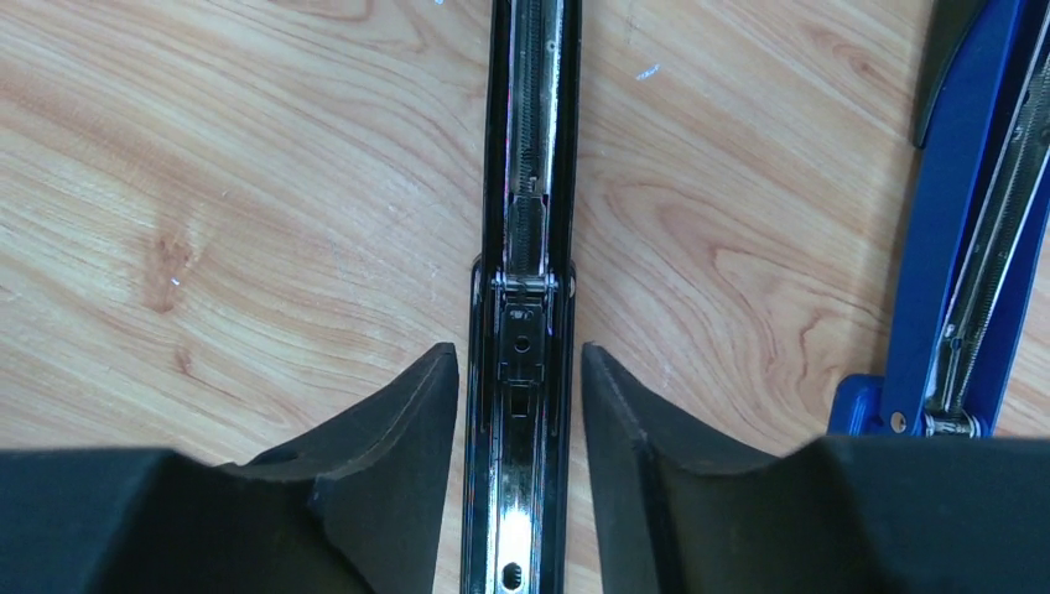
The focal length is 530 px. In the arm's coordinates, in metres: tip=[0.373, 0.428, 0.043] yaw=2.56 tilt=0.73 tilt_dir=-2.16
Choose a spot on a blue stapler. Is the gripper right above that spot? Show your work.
Blue stapler: at (982, 98)
Going straight down, the gripper lands at: (498, 358)
Gap right in the picture ≈ 0.126 m
Gap up in the picture ≈ 0.069 m
Picture right, in the arm's axes = (cos(yaw), sin(yaw)) = (cos(2.56), sin(2.56)) = (-0.836, 0.549)
Picture up, in the arm's axes = (-sin(yaw), cos(yaw)) = (-0.549, -0.836)
Move = gap right × picture right + gap up × picture up = 0.126 × (-0.836, 0.549) + 0.069 × (-0.549, -0.836) = (-0.143, 0.011) m
Target = tip + move = (0.373, 0.428) + (-0.143, 0.011) = (0.230, 0.439) m
Length of the move = √((-0.143)² + 0.011²) = 0.143 m
Lined up (within 0.02 m)? 0.143 ≥ 0.02, so no
